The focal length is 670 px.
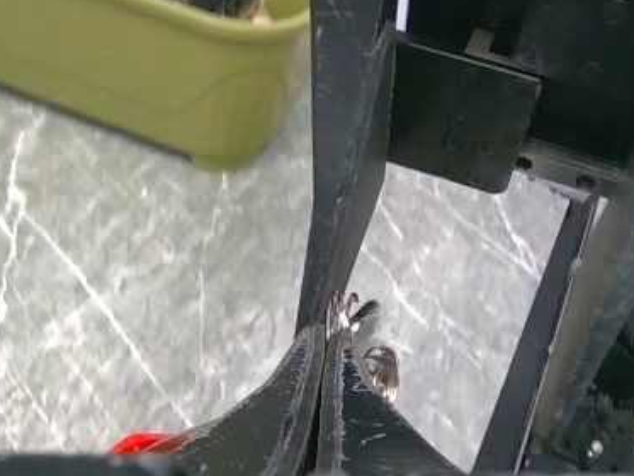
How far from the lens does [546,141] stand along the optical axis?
194 millimetres

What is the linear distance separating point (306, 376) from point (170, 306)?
1.411ft

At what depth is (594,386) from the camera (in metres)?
0.536

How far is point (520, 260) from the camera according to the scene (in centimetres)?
65.6

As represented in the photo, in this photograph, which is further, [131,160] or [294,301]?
[131,160]

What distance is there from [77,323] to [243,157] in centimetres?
22.7

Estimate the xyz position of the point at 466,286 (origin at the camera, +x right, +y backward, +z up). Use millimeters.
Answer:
(140, -613, -45)

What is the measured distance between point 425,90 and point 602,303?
7.6 cm

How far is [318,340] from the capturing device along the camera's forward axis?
136 millimetres

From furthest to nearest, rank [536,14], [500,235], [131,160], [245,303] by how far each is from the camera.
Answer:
[500,235] → [131,160] → [245,303] → [536,14]

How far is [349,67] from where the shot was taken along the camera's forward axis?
155mm

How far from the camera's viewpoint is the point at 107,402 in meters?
0.460

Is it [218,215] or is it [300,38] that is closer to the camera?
[300,38]

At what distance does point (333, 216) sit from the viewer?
0.163 meters

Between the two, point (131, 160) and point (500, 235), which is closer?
point (131, 160)

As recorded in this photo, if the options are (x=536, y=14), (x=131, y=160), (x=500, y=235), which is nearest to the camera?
(x=536, y=14)

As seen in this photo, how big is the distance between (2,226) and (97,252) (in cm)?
7.7

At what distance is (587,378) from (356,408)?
0.084 m

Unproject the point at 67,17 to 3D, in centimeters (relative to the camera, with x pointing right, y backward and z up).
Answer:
(-19.7, -54.5, 17.4)

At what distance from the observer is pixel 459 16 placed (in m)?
0.176

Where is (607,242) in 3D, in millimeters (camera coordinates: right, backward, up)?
(72, -161, -1)

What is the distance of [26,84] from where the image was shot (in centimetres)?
62.3

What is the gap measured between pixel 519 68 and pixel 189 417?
0.369m
